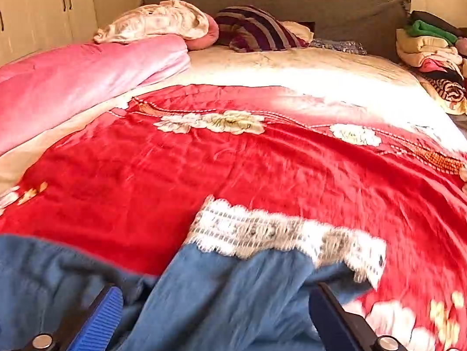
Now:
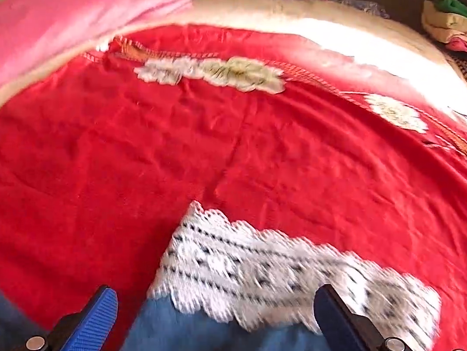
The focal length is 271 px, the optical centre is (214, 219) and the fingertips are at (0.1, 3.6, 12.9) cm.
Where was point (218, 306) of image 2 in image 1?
[225, 248]
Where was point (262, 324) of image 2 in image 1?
[252, 255]
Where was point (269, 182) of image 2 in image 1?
[254, 187]
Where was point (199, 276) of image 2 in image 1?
[213, 234]
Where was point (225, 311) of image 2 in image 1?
[229, 251]
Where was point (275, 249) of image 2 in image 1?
[259, 219]
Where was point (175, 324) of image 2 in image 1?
[200, 257]
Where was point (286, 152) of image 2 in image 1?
[265, 170]
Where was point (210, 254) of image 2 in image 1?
[219, 223]
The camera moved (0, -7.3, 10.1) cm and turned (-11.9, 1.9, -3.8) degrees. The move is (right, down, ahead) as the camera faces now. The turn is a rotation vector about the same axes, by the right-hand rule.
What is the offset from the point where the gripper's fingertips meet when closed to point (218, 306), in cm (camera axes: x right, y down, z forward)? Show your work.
In image 1: (225, 248)
Lens distortion: small
With the camera's turn undone = (225, 248) rotated by (11.9, -1.9, 3.8) degrees = (216, 192)
Shift in y = 192 − 306 = -114 px
Pixels from centre = 192 − 219 = -27 px
Depth = (focal length × move down − pixels from centre × move ahead) ÷ shift = (271 × (-7.3) − (-27) × 10.1) ÷ (-114) = (-1978.3 − (-272.7)) ÷ (-114) = -1705.6 ÷ (-114) = 15.0 cm
Right of the camera ≈ 0.2 cm
Down from the camera ≈ 5.0 cm
Offset = (right, down, depth) − fingertips = (0.2, 5.0, 15.0) − (0.1, 3.6, 12.9) = (0.1, 1.4, 2.1) cm
Between the fingers? no
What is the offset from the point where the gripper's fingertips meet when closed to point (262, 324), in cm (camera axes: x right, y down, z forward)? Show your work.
In image 1: (252, 255)
Lens distortion: small
With the camera's turn undone = (252, 255) rotated by (11.9, -1.9, 3.8) degrees = (242, 201)
Shift in y = 201 − 324 = -123 px
Pixels from centre = 201 − 219 = -18 px
Depth = (focal length × move down − pixels from centre × move ahead) ÷ shift = (271 × (-7.3) − (-18) × 10.1) ÷ (-123) = (-1978.3 − (-181.8)) ÷ (-123) = -1796.5 ÷ (-123) = 14.6 cm
Right of the camera ≈ 2.8 cm
Down from the camera ≈ 6.0 cm
Offset = (right, down, depth) − fingertips = (2.8, 6.0, 14.6) − (0.1, 3.6, 12.9) = (2.7, 2.4, 1.7) cm
Between the fingers? no
